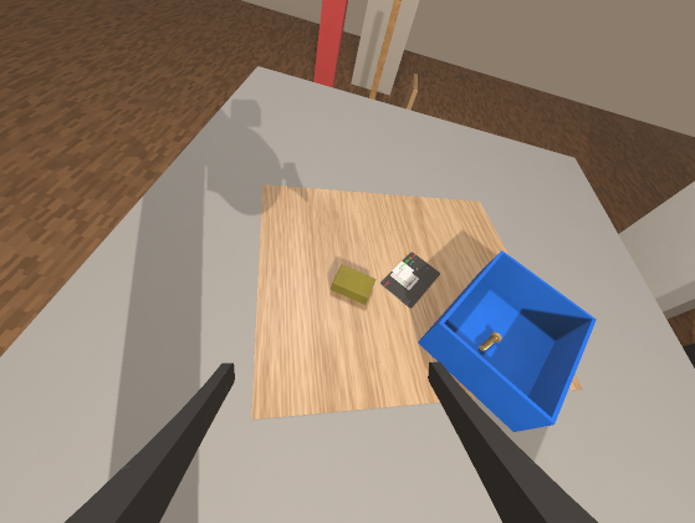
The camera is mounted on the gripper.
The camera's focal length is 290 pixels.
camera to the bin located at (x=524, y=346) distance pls 0.383 m
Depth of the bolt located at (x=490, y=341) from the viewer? 0.364 m
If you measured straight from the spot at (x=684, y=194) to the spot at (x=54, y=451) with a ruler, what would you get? 2.527 m
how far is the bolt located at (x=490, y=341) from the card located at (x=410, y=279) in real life 0.126 m
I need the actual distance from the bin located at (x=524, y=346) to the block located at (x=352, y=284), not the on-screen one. 0.241 m
